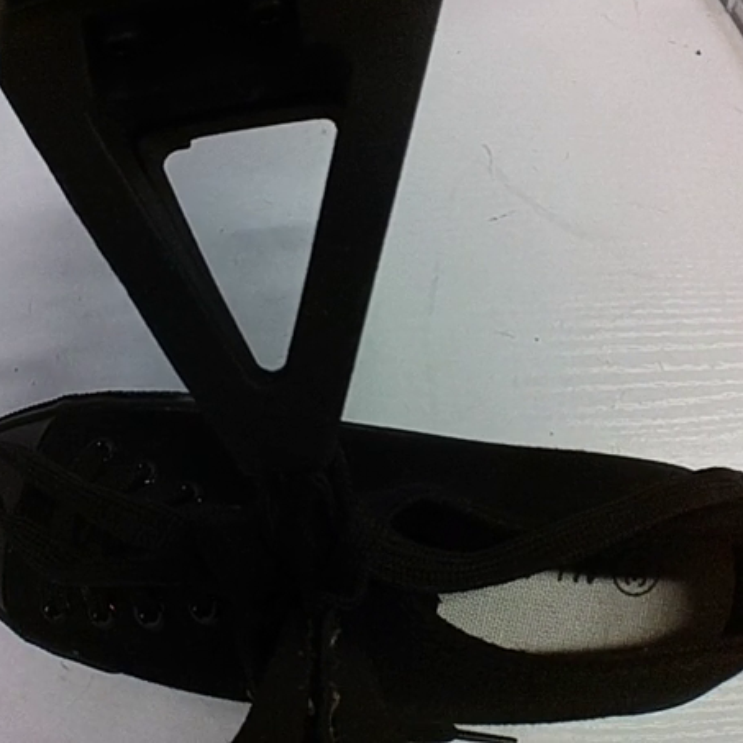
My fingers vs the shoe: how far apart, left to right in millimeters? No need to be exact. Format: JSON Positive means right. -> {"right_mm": 19}
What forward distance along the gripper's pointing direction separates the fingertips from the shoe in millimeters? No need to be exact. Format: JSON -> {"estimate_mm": 9}
